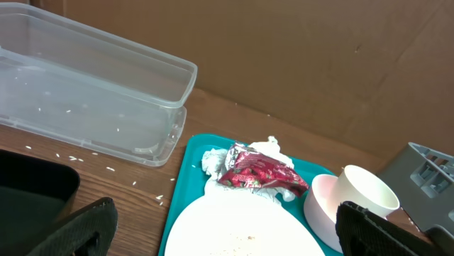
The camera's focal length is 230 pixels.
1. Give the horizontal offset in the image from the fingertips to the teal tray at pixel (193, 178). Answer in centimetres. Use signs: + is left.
+5.0
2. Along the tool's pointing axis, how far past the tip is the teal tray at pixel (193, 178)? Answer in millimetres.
196
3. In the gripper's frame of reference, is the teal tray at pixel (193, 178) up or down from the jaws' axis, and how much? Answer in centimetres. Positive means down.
+13.7
